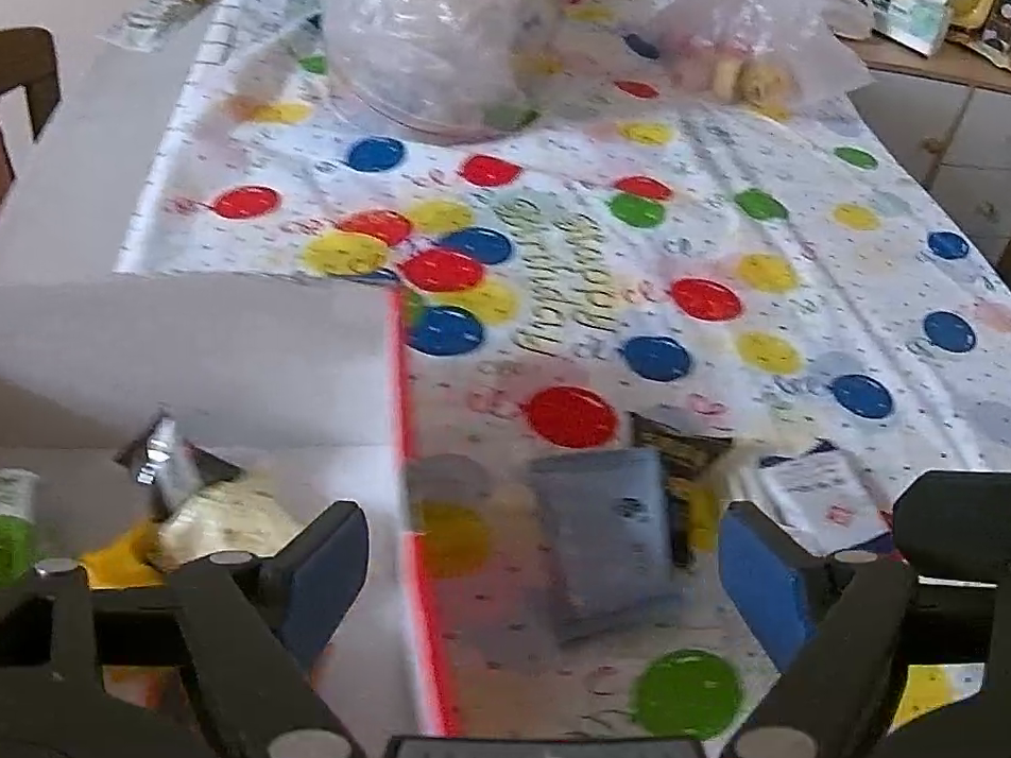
> How wide must the gripper open to fit around the blue-grey packet at (607, 538)? I need it in cm.
About 5.7 cm
> Depth reading at the box at (400, 427)? I need it in cm.
About 26.9 cm
